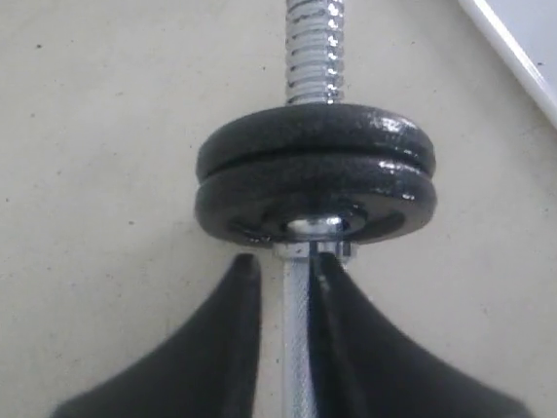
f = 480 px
**Question:** Depth to point (474, 354), please. In m, please. Return JSON.
**Answer:** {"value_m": 0.243}

**Question:** How far away does the tray @ (551, 44) sit from the point where this was shot? In m, please. Return JSON.
**Answer:** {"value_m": 0.278}

**Question:** How far away does point (115, 19) sit from the point where this was shot? In m, please. Return JSON.
**Answer:** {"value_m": 0.240}

**Question:** Depth reading at point (121, 306)? In m, please. Return JSON.
**Answer:** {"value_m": 0.221}

**Question:** Is the gap between the camera and point (454, 212) smaller than 0.2 meters? Return JSON.
**Answer:** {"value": false}

**Question:** Between point (117, 321) and point (538, 4), what's closest to the camera? Return JSON.
**Answer:** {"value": "point (117, 321)"}

**Question:** Is point (26, 306) less than 0.09 meters away from where the picture was taken? Return JSON.
**Answer:** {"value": false}

**Question:** Tell me how far it is between the tray @ (551, 44) and point (121, 306). In m, please. Return JSON.
**Answer:** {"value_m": 0.276}

